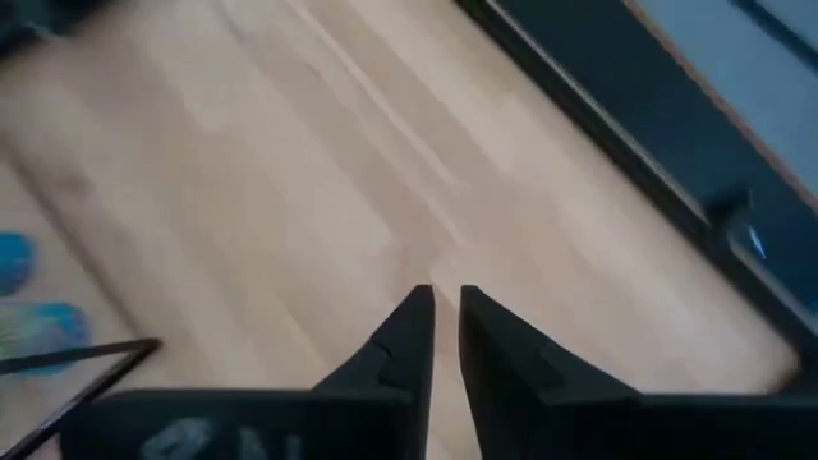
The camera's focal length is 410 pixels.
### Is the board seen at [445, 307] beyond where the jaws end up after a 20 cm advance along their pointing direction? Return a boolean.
true

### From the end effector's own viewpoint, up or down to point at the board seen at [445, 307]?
down

